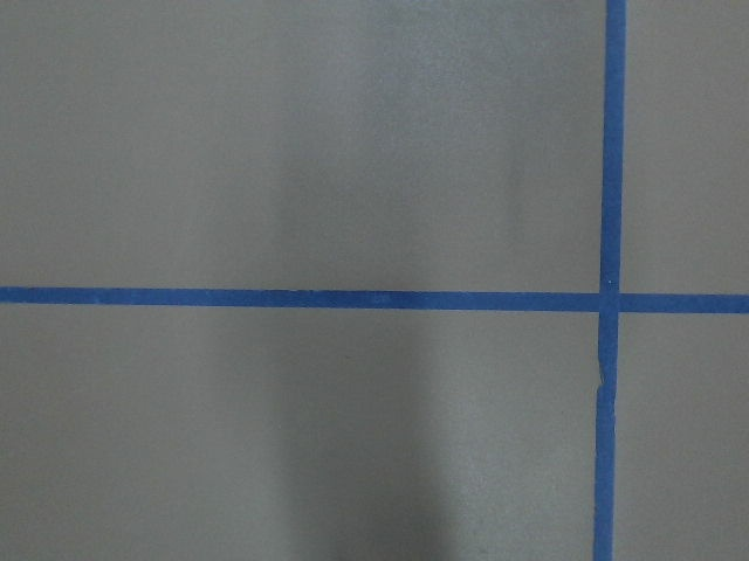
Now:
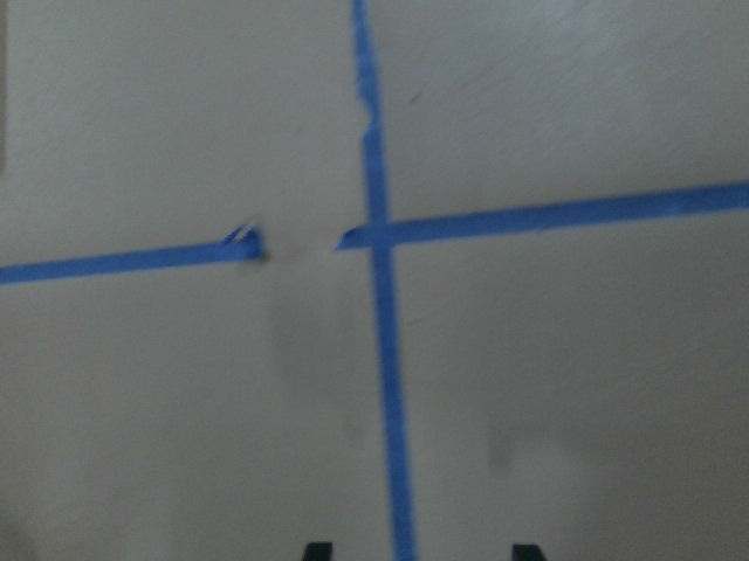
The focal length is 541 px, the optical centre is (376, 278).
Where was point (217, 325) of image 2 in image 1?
out of view
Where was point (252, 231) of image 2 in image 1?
out of view
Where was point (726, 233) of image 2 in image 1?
[138, 311]
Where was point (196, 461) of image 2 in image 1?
out of view
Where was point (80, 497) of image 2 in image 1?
out of view
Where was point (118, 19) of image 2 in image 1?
out of view
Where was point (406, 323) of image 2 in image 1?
out of view
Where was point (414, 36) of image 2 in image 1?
out of view
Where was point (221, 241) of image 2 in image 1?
out of view
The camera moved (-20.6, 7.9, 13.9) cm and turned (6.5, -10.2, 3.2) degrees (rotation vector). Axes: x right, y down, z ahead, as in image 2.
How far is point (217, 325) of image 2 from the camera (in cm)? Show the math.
In image 1: out of view, so can't triangulate
Depth ≈ 25.5 cm
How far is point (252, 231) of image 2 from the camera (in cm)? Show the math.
In image 1: out of view, so can't triangulate
Depth ≈ 25.2 cm
